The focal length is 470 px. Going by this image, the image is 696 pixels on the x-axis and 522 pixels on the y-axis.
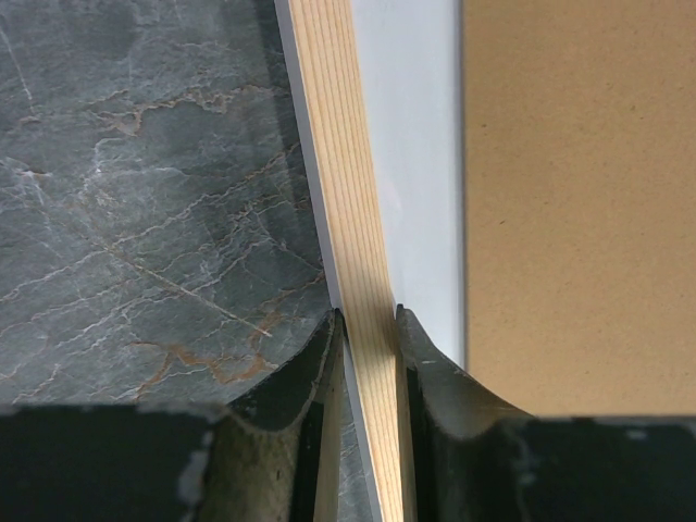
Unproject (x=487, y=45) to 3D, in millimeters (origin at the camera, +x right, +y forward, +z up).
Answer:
(42, 138, 64)

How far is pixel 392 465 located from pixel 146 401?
88mm

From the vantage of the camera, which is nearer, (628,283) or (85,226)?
(85,226)

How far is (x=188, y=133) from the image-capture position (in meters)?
0.132

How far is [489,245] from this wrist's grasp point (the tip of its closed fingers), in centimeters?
5.0

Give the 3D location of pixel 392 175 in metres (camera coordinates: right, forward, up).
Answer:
(0.014, 0.145, 0.026)

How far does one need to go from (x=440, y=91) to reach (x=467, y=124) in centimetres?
1.4

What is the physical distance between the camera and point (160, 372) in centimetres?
15.1

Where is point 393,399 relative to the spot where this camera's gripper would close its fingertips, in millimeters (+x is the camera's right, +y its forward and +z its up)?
(9, 16, -30)

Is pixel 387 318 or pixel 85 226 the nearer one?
pixel 85 226

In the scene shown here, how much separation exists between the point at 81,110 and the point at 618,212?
6.80 inches

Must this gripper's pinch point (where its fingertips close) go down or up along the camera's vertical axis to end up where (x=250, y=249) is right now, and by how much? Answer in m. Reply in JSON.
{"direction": "up", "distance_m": 0.022}

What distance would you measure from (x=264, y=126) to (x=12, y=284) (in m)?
0.081

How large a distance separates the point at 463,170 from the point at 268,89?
0.065m

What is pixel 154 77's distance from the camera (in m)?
0.126

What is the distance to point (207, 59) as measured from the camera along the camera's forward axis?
128mm

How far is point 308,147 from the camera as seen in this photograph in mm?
136

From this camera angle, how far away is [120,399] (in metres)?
0.151

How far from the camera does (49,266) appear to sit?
0.134 metres

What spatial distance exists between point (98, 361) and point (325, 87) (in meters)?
0.105

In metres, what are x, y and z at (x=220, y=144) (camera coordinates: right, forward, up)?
(-0.036, 0.135, 0.033)

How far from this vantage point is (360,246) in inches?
5.83

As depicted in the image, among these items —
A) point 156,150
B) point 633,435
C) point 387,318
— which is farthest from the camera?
point 387,318

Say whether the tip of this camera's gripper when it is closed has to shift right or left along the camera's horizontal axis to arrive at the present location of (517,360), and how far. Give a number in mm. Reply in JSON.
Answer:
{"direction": "right", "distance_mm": 57}

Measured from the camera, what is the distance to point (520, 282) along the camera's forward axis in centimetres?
16.7

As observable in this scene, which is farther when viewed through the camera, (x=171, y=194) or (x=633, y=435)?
(x=171, y=194)

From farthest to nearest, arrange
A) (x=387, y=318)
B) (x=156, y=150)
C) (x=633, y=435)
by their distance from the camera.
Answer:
1. (x=387, y=318)
2. (x=156, y=150)
3. (x=633, y=435)
